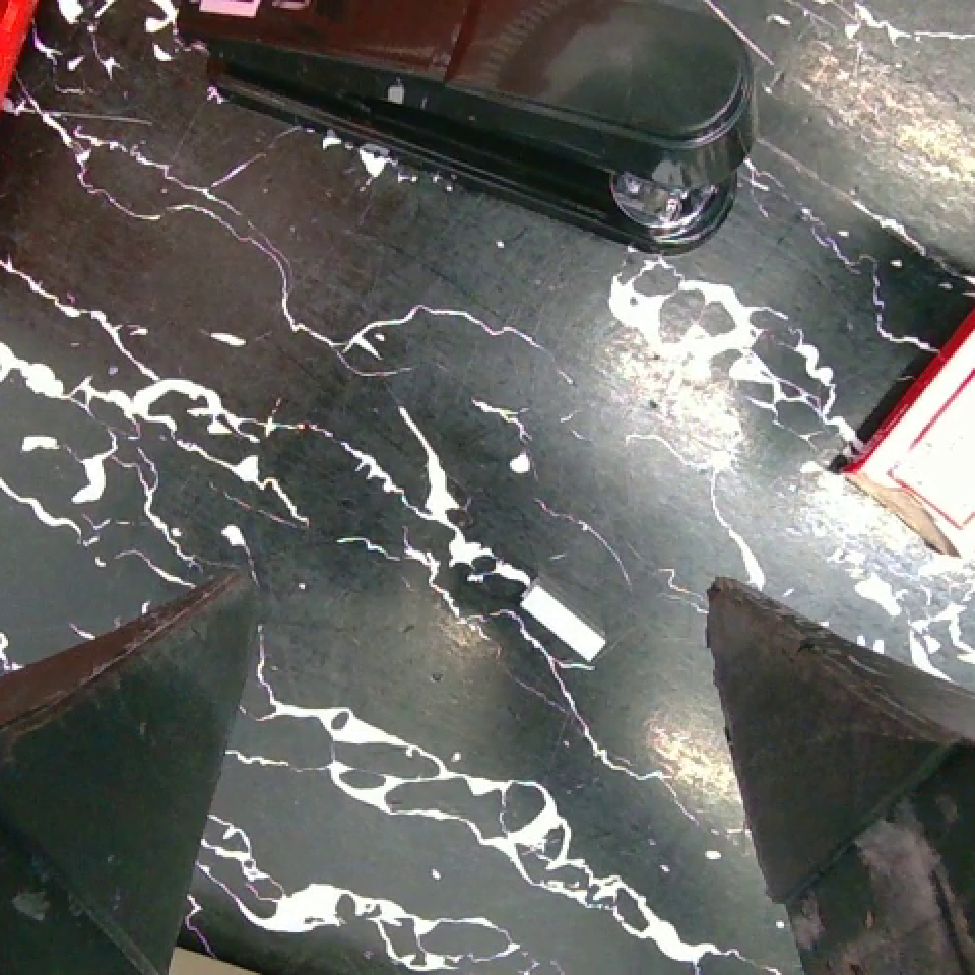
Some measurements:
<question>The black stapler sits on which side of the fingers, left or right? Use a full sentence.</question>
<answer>To line up with the black stapler, the gripper must shift right.</answer>
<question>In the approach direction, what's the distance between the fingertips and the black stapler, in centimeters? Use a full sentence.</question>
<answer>In the gripper's forward direction, the gap from the tips to the black stapler measures 8.2cm.</answer>
